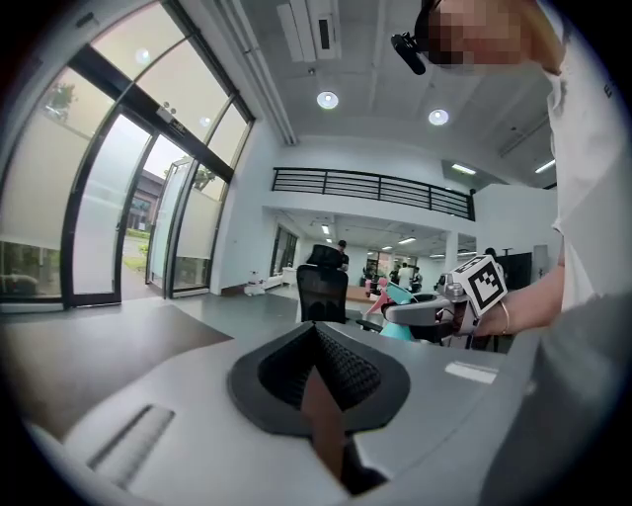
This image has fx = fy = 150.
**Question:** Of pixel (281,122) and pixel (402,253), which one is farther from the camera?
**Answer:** pixel (402,253)

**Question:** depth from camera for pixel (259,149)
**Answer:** approx. 3.10 m

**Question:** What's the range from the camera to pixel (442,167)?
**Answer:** approx. 3.39 m

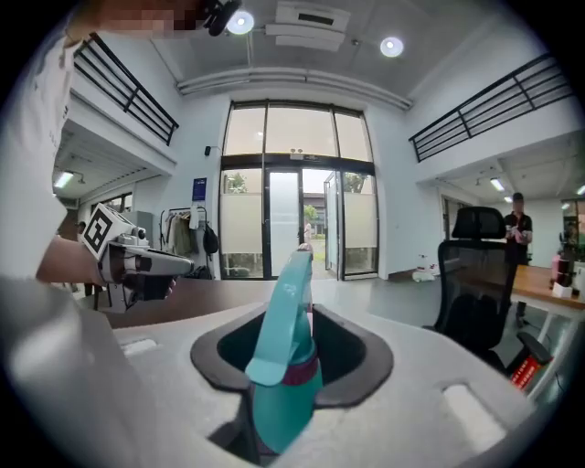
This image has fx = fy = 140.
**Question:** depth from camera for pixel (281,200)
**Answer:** approx. 2.65 m

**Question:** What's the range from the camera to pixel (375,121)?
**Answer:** approx. 2.47 m

